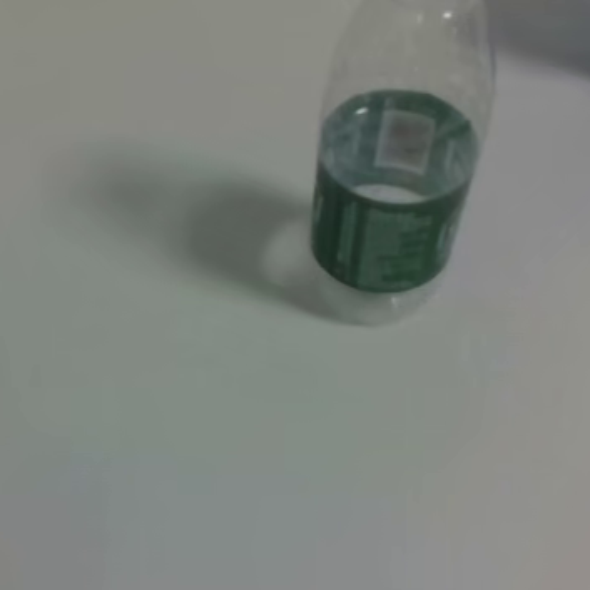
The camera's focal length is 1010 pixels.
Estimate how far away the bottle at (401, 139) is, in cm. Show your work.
True size ~ 5.5 cm
Opposite edges: (321, 127), (478, 151)
Size in the image = sqrt((478 - 321)**2 + (151 - 127)**2) = 159 px
Distance from the camera = focal length * true size / size in the image = 1010 * 5.5 / 159 = 34.9 cm
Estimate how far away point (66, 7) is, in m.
0.55
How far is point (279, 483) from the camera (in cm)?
37.5
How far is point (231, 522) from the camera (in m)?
0.36
